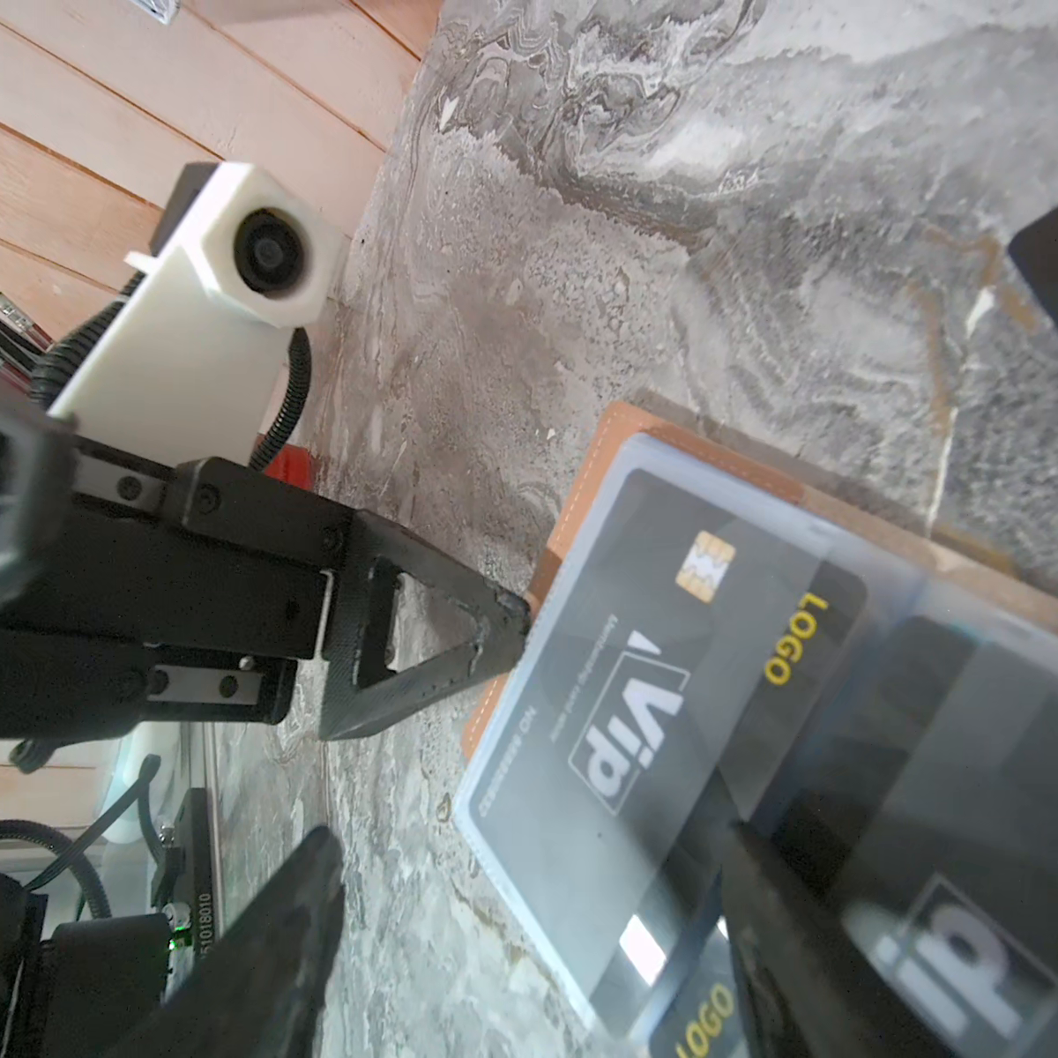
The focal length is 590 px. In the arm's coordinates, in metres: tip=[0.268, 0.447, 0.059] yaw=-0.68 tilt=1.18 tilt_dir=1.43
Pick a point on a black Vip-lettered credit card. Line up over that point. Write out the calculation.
Black Vip-lettered credit card: pixel (636, 696)
Where the gripper would land: (627, 853)
Gap right in the picture: about 0.005 m
Gap up in the picture: about 0.026 m
Picture right, in the arm's axes = (cos(yaw), sin(yaw)) = (cos(-0.68), sin(-0.68)) = (0.778, -0.629)
Picture up, in the arm's axes = (-sin(yaw), cos(yaw)) = (0.629, 0.778)
Move = gap right * picture right + gap up * picture up = 0.005 * (0.778, -0.629) + 0.026 * (0.629, 0.778) = (0.020, 0.017) m
New position = tip + move = (0.268, 0.447) + (0.020, 0.017) = (0.288, 0.464) m
Distance to move = sqrt(0.020^2 + 0.017^2) = 0.026 m
Already lined up (within 0.02 m)? 0.026 >= 0.02, so no
